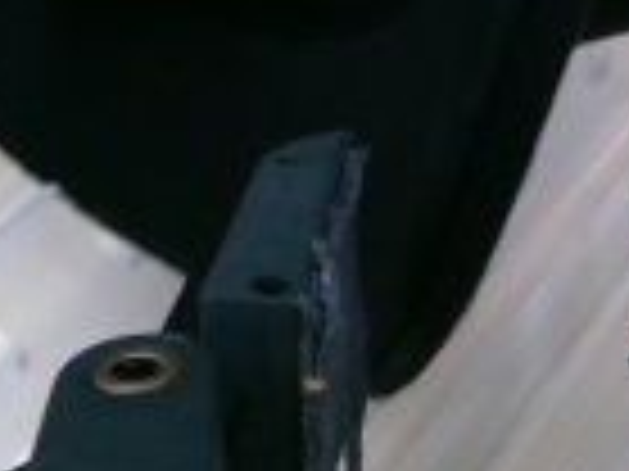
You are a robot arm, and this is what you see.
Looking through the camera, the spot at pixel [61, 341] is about 25.3 cm away.
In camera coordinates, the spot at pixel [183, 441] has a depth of 6.8 cm.
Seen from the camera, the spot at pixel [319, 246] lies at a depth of 8.6 cm.
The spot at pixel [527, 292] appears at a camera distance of 26.4 cm.
